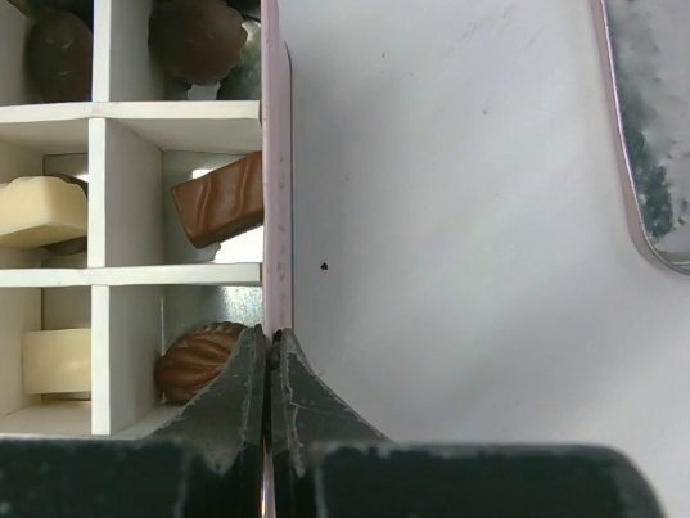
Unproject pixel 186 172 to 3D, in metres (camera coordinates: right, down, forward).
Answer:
(-0.056, -0.030, 0.190)

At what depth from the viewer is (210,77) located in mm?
187

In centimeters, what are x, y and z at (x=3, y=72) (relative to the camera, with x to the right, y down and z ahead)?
(-10.7, -5.9, 16.3)

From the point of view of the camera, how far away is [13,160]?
16.9 cm

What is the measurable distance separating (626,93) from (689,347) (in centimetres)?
10.0

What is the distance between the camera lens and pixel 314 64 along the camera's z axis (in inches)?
8.52

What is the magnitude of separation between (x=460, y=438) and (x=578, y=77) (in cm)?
14.6

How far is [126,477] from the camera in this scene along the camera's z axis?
0.101ft

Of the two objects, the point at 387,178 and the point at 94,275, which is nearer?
the point at 94,275

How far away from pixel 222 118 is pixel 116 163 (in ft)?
0.110

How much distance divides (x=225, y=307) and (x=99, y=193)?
0.206 feet

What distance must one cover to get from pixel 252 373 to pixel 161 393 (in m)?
0.091

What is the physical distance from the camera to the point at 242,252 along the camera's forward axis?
18.7 centimetres

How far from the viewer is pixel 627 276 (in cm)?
22.7

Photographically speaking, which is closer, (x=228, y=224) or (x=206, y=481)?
(x=206, y=481)

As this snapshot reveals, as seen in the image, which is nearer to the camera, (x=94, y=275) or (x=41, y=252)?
(x=94, y=275)

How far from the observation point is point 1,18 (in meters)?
0.163

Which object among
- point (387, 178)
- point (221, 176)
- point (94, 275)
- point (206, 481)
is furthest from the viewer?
point (387, 178)

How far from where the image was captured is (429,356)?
21.8 cm

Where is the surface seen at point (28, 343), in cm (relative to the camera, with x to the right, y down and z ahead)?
(-10.3, 2.7, 16.8)

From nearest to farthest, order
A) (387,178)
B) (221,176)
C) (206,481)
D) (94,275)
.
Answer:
1. (206,481)
2. (94,275)
3. (221,176)
4. (387,178)

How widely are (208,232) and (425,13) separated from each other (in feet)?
0.406

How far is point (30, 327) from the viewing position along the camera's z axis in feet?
0.569
